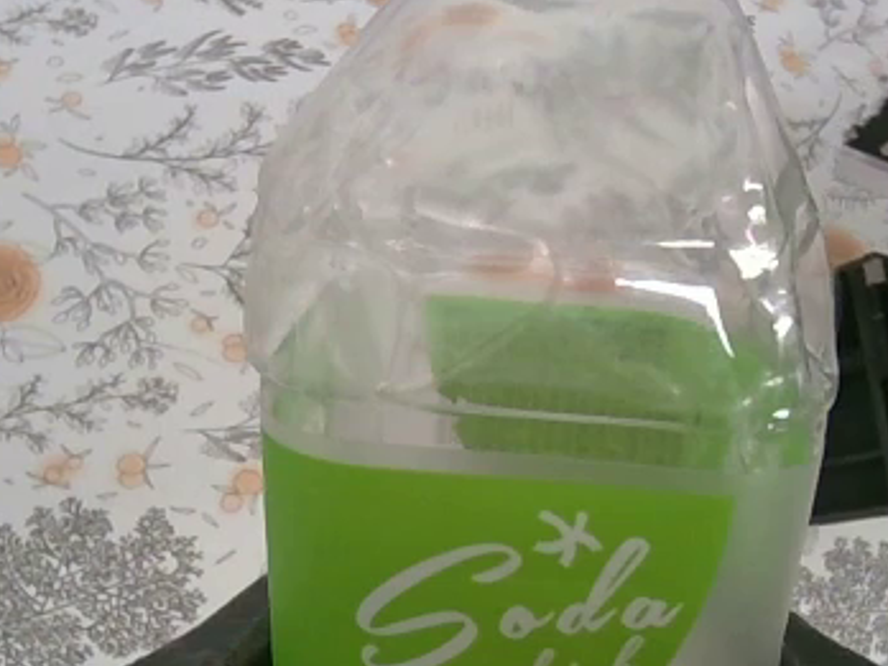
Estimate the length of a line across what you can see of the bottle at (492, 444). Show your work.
True span ≈ 5.0 cm
Edge pixels: (266, 444), (820, 444)
Span in pixels = 820 - 266 = 554 px
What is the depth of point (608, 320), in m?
0.082
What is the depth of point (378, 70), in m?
0.095
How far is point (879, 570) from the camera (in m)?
0.468
